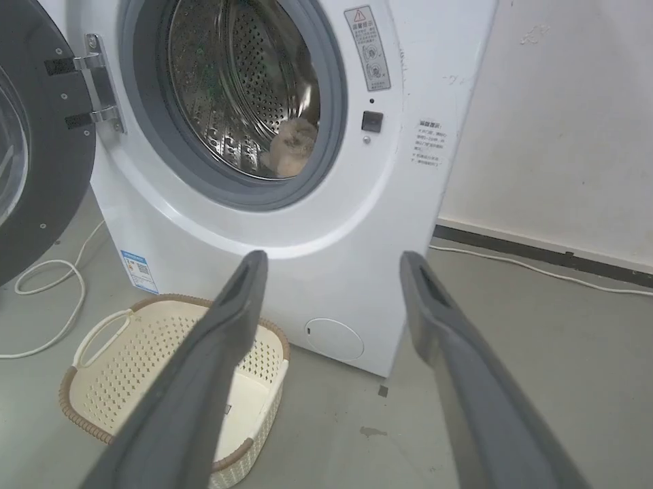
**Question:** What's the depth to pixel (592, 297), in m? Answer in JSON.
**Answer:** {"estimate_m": 0.850}

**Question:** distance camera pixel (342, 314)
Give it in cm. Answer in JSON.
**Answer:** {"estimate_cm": 55.8}

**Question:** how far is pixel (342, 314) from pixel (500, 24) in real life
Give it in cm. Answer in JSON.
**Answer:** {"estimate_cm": 69.0}

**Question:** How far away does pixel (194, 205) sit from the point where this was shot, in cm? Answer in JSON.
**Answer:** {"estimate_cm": 56.3}

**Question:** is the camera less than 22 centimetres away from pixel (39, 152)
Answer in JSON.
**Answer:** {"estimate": false}

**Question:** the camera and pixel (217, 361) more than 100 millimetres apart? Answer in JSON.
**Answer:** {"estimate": false}

